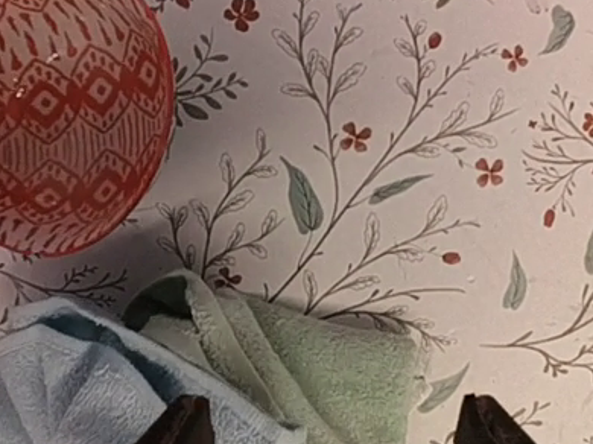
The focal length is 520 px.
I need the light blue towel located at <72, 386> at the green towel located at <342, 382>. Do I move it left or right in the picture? right
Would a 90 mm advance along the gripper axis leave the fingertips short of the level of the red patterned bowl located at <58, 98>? yes
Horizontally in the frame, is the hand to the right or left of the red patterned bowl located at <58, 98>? right
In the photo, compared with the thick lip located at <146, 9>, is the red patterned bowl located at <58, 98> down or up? down
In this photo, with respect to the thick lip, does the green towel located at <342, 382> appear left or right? right
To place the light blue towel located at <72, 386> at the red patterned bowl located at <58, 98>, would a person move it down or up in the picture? up
